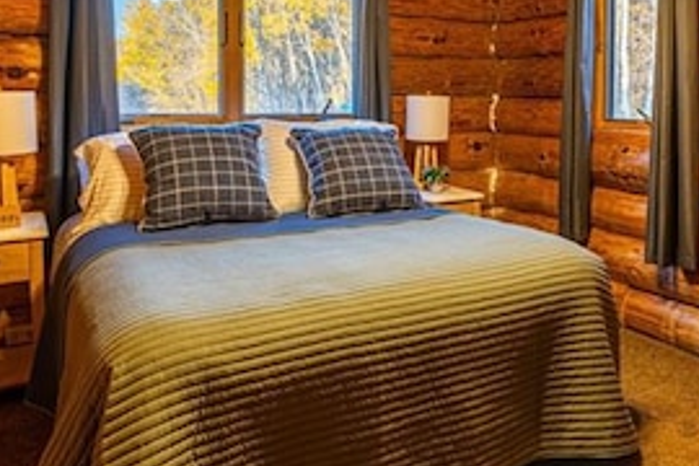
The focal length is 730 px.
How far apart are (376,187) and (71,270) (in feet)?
3.77

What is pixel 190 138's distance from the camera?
120 inches

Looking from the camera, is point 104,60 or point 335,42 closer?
point 104,60

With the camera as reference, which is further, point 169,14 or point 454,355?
point 169,14

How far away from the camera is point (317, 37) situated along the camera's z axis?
4.17 metres

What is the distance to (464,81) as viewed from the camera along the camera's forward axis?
176 inches

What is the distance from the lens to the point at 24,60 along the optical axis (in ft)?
11.8

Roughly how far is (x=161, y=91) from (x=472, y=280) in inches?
93.0

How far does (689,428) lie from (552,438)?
644 mm

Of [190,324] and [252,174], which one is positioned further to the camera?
[252,174]

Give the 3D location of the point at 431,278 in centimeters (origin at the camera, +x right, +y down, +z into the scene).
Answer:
(24, 12, 209)

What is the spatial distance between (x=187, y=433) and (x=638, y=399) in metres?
1.77

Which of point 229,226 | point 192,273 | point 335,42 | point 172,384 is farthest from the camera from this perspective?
point 335,42

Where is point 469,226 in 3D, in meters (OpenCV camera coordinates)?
(0.45, -0.03, 2.72)

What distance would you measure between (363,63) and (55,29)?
57.3 inches

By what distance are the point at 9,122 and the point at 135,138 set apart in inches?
18.6

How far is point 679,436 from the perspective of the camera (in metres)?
2.47

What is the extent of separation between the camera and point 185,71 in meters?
3.93

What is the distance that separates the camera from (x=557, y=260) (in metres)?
2.24

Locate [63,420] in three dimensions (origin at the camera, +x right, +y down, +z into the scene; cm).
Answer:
(-58, 38, 182)

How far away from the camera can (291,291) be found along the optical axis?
6.60 feet

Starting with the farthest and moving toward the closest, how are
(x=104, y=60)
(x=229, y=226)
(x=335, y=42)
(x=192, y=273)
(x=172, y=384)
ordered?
(x=335, y=42) > (x=104, y=60) > (x=229, y=226) > (x=192, y=273) > (x=172, y=384)

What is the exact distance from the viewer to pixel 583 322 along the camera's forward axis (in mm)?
2209
